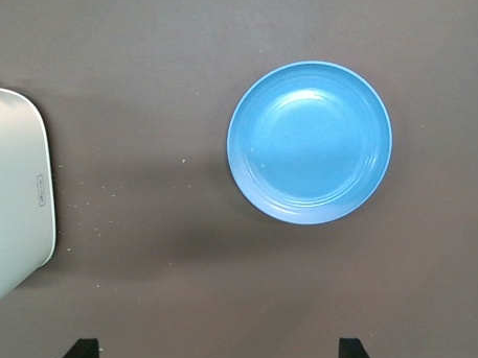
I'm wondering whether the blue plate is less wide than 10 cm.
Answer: no
